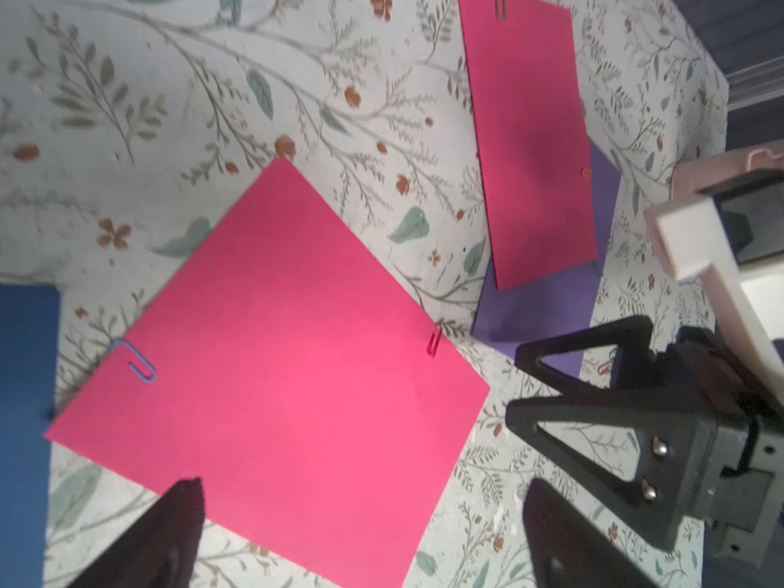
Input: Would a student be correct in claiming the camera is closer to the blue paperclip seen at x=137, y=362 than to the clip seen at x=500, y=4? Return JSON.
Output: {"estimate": "yes"}
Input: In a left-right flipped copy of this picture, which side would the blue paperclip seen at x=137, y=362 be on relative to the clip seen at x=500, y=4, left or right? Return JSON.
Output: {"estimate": "right"}
